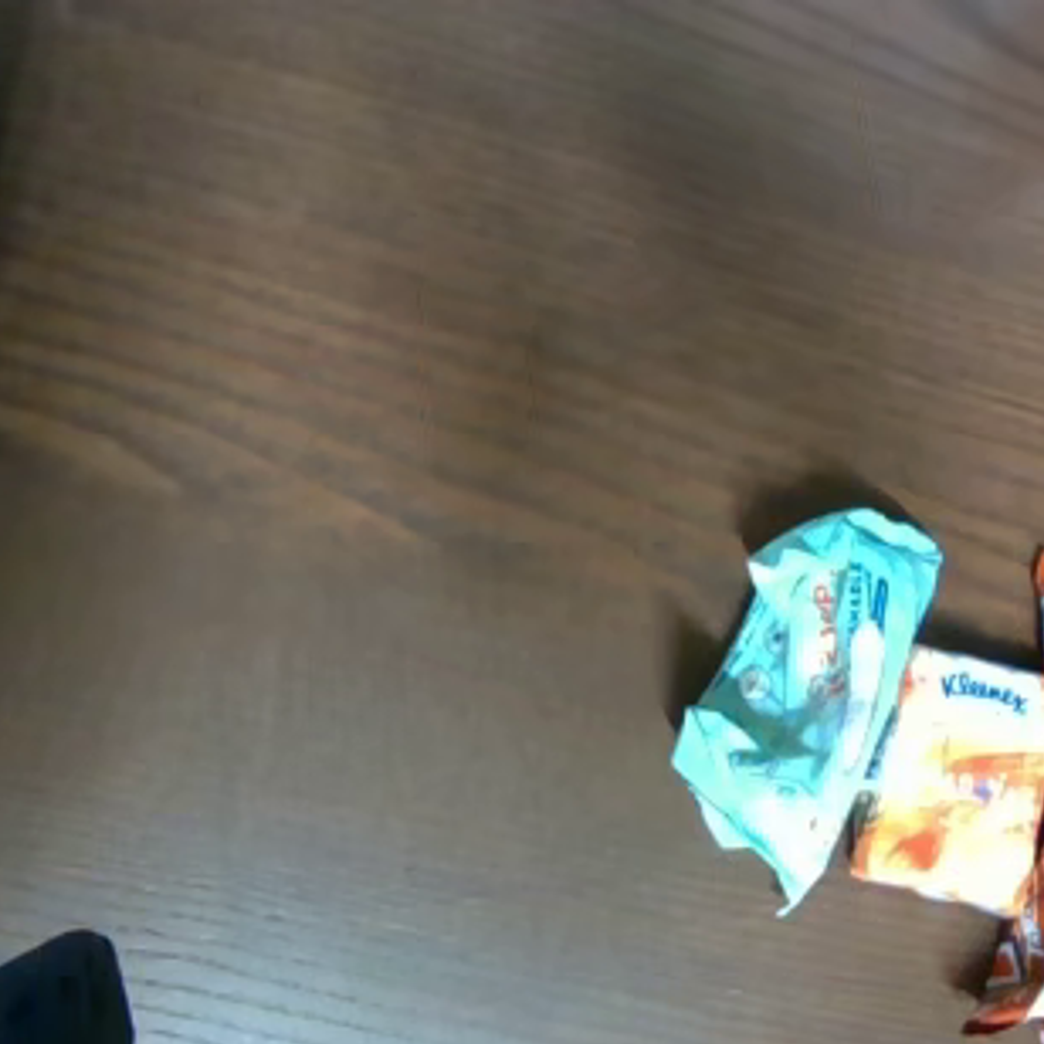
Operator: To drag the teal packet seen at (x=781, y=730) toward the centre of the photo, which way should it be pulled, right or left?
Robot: left
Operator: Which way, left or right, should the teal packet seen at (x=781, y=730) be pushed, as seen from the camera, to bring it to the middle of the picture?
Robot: left
